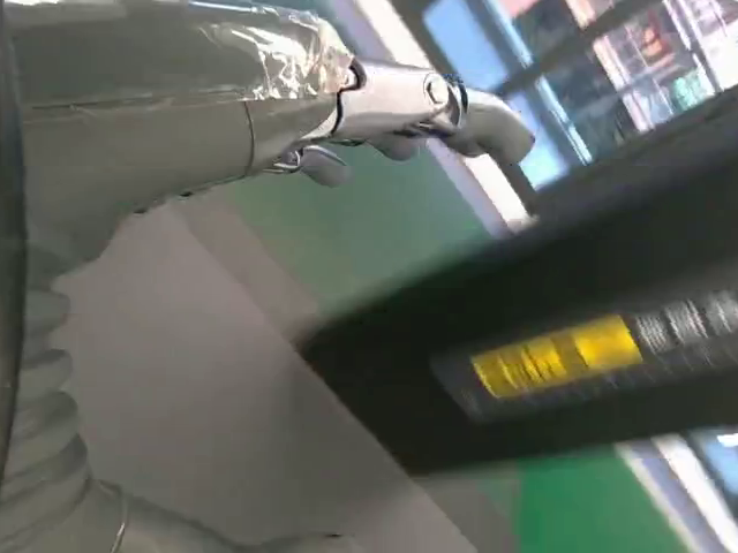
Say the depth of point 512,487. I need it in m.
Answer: ~0.520m
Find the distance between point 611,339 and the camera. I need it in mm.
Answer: ~239mm
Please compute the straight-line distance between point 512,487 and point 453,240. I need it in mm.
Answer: ~304mm
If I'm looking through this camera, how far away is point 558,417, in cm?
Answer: ~28.2cm
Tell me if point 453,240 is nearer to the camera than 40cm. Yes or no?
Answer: No
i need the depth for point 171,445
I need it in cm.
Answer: ~28.5cm
